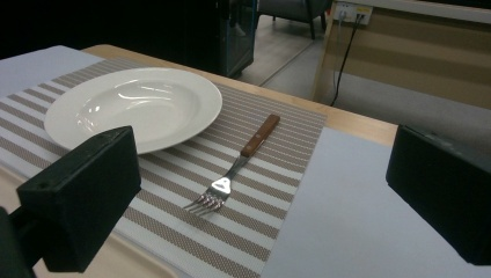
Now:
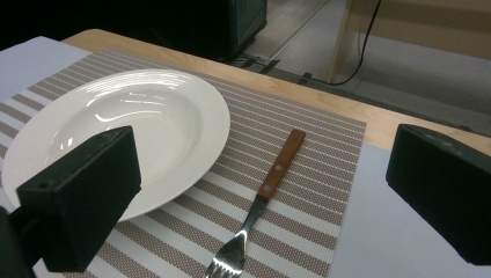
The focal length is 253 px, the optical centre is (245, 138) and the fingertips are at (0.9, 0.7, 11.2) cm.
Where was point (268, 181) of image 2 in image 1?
[250, 143]
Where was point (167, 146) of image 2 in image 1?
[170, 120]
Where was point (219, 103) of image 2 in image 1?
[214, 91]
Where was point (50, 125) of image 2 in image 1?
[77, 99]
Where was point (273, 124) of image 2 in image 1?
[255, 112]
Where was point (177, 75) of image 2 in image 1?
[180, 73]
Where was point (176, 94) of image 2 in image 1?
[180, 85]
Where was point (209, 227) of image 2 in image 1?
[202, 171]
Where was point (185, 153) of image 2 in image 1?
[186, 123]
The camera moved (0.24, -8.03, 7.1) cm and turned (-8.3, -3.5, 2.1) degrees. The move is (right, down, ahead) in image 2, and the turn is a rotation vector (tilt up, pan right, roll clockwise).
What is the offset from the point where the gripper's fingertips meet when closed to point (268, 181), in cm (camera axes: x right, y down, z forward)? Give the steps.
Same point in image 1: (250, 143)
Lens distortion: small
With the camera's turn undone = (250, 143) rotated by (8.3, 3.5, -2.1) degrees = (265, 106)
Parallax in y = 106 - 181 = -75 px
Pixels from centre = 106 - 138 = -32 px
Depth = (focal length · move down - pixels from centre · move ahead) / parallax = (253 · (-8.03) - (-32) · 7.1) / (-75) = (-2031.59 - (-227.2)) / (-75) = -1804.39 / (-75) = 24.1 cm
Right of the camera = (x - centre x) · depth / focal length = (268 - 245) · 24.1 / 253 = 2.2 cm
Down from the camera = (y - centre y) · depth / focal length = (181 - 138) · 24.1 / 253 = 4.1 cm
Offset = (right, down, depth) - fingertips = (2.2, 4.1, 24.1) - (0.9, 0.7, 11.2) = (1.3, 3.4, 12.9) cm
Between the fingers? no
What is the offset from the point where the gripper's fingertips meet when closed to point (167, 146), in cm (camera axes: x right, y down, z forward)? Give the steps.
Same point in image 1: (170, 120)
Lens distortion: small
With the camera's turn undone = (170, 120) rotated by (8.3, 3.5, -2.1) degrees = (184, 86)
Parallax in y = 86 - 146 = -60 px
Pixels from centre = 86 - 138 = -52 px
Depth = (focal length · move down - pixels from centre · move ahead) / parallax = (253 · (-8.03) - (-52) · 7.1) / (-60) = (-2031.59 - (-369.2)) / (-60) = -1662.39 / (-60) = 27.7 cm
Right of the camera = (x - centre x) · depth / focal length = (167 - 245) · 27.7 / 253 = -8.5 cm
Down from the camera = (y - centre y) · depth / focal length = (146 - 138) · 27.7 / 253 = 0.9 cm
Offset = (right, down, depth) - fingertips = (-8.5, 0.9, 27.7) - (0.9, 0.7, 11.2) = (-9.4, 0.2, 16.5) cm
Between the fingers? no
